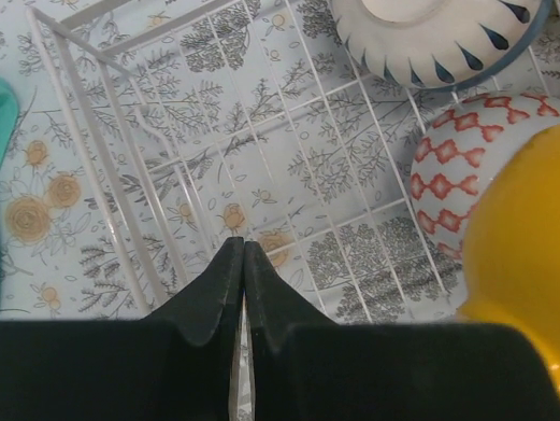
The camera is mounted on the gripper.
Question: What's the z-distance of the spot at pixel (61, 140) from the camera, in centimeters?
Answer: 33.1

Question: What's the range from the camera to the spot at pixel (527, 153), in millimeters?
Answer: 131

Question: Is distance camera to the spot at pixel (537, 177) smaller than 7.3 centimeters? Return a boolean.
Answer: false

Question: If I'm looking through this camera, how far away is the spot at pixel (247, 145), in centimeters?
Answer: 32.9

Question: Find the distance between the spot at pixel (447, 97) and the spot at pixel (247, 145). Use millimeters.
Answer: 155

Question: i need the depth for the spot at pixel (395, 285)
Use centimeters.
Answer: 33.5

